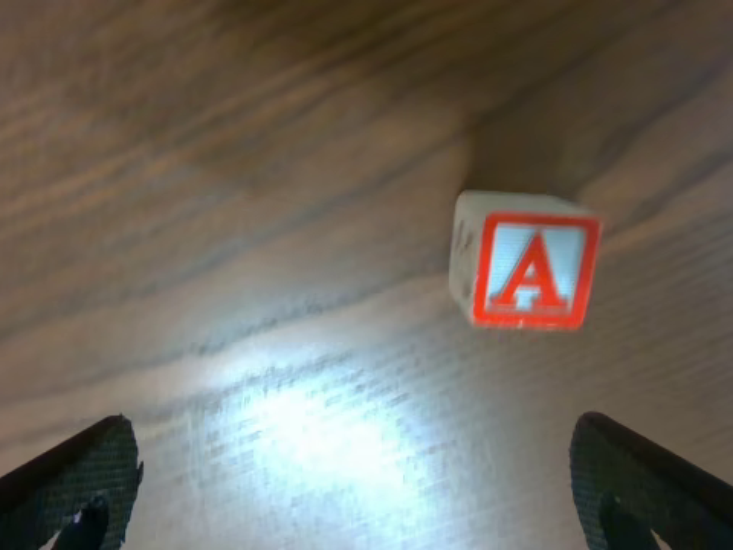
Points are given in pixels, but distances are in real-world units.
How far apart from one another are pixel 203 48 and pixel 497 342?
0.13 metres

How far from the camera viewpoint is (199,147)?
0.14m

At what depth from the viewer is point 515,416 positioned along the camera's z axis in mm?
175

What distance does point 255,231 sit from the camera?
0.15 m

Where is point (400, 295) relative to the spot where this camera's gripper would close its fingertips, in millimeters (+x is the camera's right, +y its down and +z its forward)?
(15, -28, 65)

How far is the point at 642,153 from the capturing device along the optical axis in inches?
5.89

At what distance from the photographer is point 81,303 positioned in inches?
6.14

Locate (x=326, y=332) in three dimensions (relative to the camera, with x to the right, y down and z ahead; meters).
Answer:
(-0.013, 0.019, 0.162)

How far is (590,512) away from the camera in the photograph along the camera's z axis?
0.09 meters

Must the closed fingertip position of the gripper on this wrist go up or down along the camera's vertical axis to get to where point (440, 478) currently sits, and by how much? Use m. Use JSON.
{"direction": "down", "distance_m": 0.040}

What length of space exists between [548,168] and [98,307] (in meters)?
0.15

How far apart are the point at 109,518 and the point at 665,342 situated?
6.63 inches

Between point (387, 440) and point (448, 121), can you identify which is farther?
point (387, 440)

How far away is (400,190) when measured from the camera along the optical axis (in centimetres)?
15.0

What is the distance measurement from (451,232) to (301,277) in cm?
4.9

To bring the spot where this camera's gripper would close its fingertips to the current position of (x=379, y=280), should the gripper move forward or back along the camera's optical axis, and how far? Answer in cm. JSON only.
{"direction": "forward", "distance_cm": 6.3}

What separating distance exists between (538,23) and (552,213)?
56mm

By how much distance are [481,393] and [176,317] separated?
4.16 inches

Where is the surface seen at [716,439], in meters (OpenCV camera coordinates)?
(0.125, 0.059, 0.181)

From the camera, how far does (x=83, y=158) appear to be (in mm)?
143

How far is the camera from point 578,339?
0.548 ft

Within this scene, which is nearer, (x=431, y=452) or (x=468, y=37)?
(x=468, y=37)

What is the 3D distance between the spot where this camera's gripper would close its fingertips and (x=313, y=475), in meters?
0.09

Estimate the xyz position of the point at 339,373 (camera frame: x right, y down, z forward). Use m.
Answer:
(-0.009, 0.033, 0.167)
